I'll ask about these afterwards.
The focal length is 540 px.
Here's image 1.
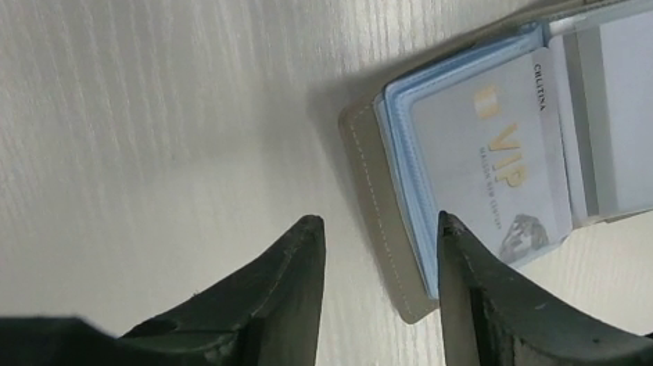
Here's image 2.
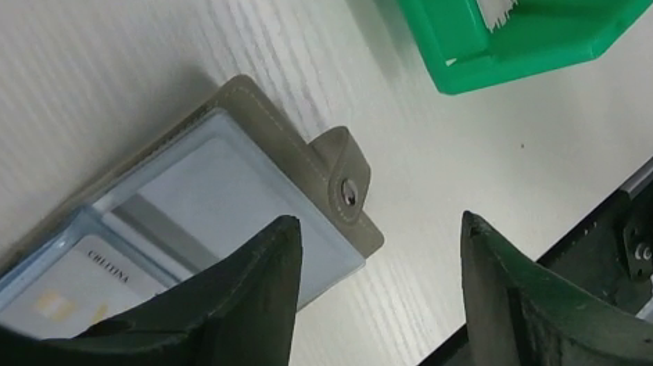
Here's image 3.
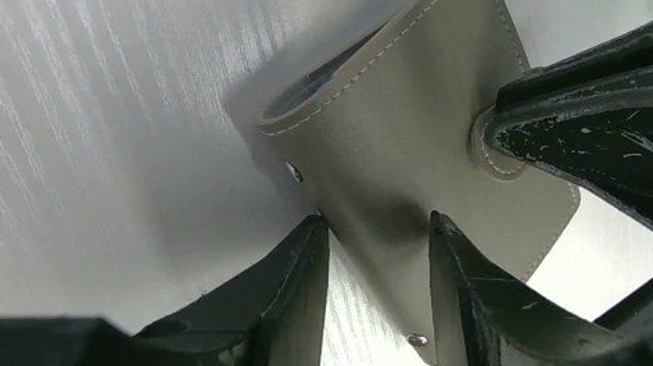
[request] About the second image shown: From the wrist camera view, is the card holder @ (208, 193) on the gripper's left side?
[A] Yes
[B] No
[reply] [A]
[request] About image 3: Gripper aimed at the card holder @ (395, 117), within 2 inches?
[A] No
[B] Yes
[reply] [B]
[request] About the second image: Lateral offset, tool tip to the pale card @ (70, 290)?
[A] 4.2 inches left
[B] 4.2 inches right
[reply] [A]
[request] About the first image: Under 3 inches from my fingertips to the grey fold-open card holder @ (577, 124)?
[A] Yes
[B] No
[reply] [B]
